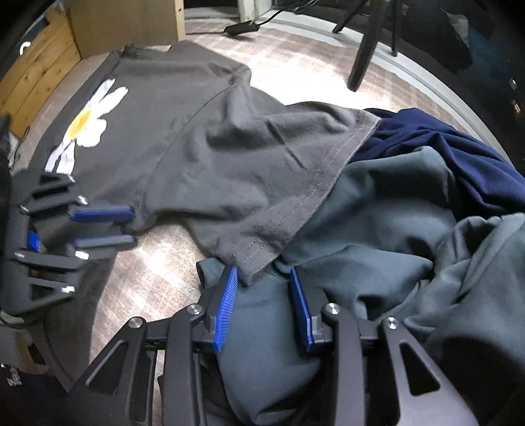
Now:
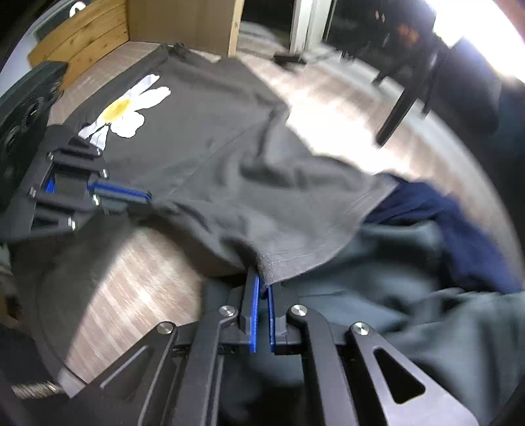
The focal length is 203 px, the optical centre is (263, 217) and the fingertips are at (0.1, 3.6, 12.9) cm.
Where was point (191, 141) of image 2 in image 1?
[155, 127]
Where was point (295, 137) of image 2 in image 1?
[261, 96]
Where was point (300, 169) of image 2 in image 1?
[271, 122]
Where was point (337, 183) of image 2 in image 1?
[315, 128]
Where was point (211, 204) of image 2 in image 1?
[187, 184]
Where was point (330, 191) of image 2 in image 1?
[309, 137]
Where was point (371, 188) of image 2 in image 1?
[354, 126]
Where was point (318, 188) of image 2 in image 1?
[296, 137]
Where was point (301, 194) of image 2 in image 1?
[278, 148]
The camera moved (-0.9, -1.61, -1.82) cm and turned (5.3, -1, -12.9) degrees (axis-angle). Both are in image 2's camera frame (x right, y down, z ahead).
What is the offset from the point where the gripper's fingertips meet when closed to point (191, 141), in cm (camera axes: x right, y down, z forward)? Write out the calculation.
Match in image 1: (155, 127)
Lens distortion: too large to triangulate
Depth ≈ 21.6 cm
Right of the camera ≈ -8.4 cm
Down from the camera ≈ -9.0 cm
From the fingertips = (right, down, depth) − fingertips = (-8.4, -9.0, 21.6) − (0.1, 3.6, 12.9) = (-8.5, -12.6, 8.7) cm
If I closed now, would that point be between the fingertips? no
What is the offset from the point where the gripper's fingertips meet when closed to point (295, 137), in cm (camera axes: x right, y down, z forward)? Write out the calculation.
Match in image 1: (261, 96)
Lens distortion: too large to triangulate
Depth ≈ 21.6 cm
Right of the camera ≈ 3.7 cm
Down from the camera ≈ -9.1 cm
From the fingertips = (right, down, depth) − fingertips = (3.7, -9.1, 21.6) − (0.1, 3.6, 12.9) = (3.6, -12.7, 8.7) cm
If I closed now, would that point be between the fingertips? no
